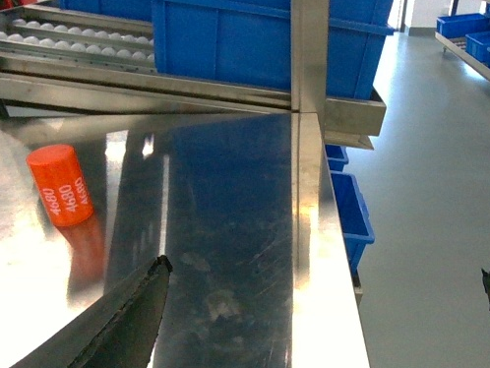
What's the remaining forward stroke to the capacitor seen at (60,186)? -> Roughly 283 mm.
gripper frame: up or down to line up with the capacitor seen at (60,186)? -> It's down.
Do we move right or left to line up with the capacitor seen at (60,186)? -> Left, that's it.
